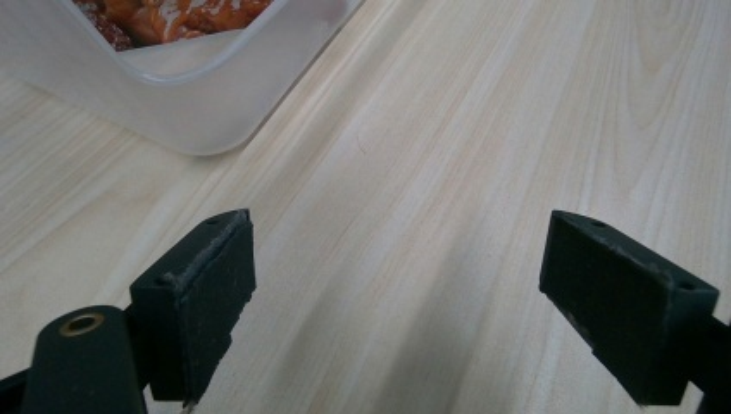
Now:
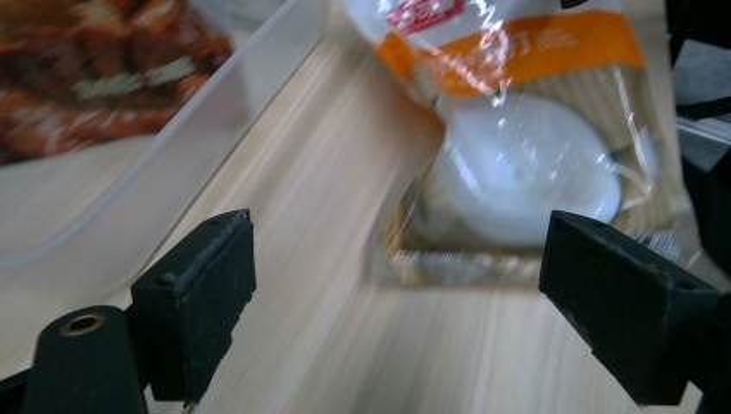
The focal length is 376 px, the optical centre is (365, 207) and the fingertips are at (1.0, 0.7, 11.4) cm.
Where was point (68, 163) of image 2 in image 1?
[180, 49]
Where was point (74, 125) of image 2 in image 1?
[190, 8]
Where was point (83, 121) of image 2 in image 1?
[197, 5]
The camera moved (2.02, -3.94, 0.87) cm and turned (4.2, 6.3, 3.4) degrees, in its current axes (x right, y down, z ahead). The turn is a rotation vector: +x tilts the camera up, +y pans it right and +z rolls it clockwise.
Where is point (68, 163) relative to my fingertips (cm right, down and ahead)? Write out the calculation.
Match in image 1: (180, 49)
Lens distortion: small
With the camera's turn undone = (180, 49) rotated by (-4.2, -6.3, -3.4) degrees = (123, 84)
Disparity in y = 84 - 163 = -79 px
Pixels from centre = 84 - 207 = -123 px
Depth = (focal length * move down - pixels from centre * move ahead) / disparity = (376 * (-3.94) - (-123) * 0.87) / (-79) = (-1481.44 - (-107.01)) / (-79) = -1374.43 / (-79) = 17.4 cm
Right of the camera: about -14.0 cm
Down from the camera: about -2.1 cm
From the fingertips = (right, down, depth) - fingertips = (-14.0, -2.1, 17.4) - (1.0, 0.7, 11.4) = (-15.0, -2.8, 6.0) cm
Would closing now pinch that exact spot? no
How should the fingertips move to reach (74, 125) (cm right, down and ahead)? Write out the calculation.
Match in image 1: (190, 8)
Lens distortion: small
With the camera's turn undone = (190, 8) rotated by (-4.2, -6.3, -3.4) degrees = (133, 43)
Disparity in y = 43 - 125 = -82 px
Pixels from centre = 43 - 207 = -164 px
Depth = (focal length * move down - pixels from centre * move ahead) / disparity = (376 * (-3.94) - (-164) * 0.87) / (-82) = (-1481.44 - (-142.68)) / (-82) = -1338.76 / (-82) = 16.3 cm
Right of the camera: about -12.8 cm
Down from the camera: about -3.6 cm
From the fingertips = (right, down, depth) - fingertips = (-12.8, -3.6, 16.3) - (1.0, 0.7, 11.4) = (-13.8, -4.3, 4.9) cm
Would closing now pinch that exact spot? no
